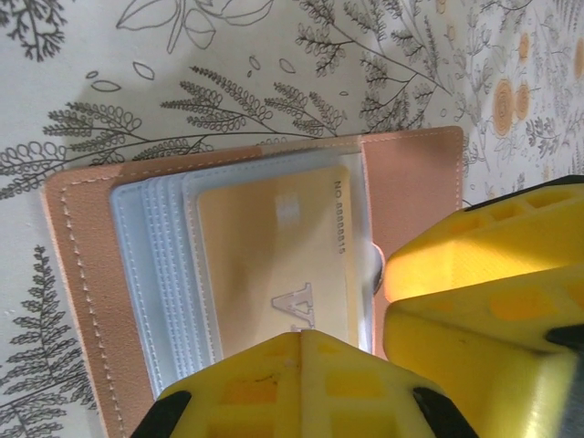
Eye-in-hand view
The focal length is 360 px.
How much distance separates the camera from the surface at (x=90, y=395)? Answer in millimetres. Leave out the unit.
89
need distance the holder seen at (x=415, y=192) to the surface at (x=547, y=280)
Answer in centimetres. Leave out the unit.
8.7
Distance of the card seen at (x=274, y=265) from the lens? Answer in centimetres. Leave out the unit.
10.4
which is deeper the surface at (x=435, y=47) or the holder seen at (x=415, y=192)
surface at (x=435, y=47)
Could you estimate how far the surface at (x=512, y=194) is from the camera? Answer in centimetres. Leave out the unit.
11.7
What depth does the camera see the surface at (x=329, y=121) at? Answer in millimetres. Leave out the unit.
134
